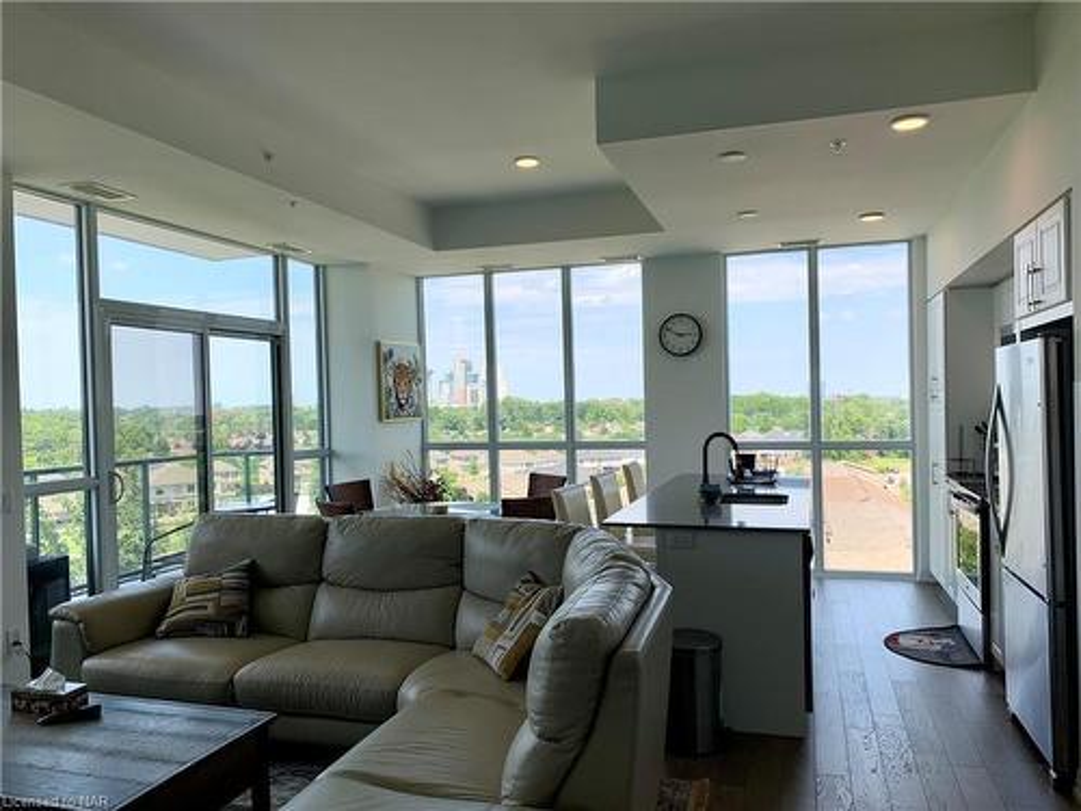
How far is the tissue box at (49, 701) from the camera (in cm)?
246.5
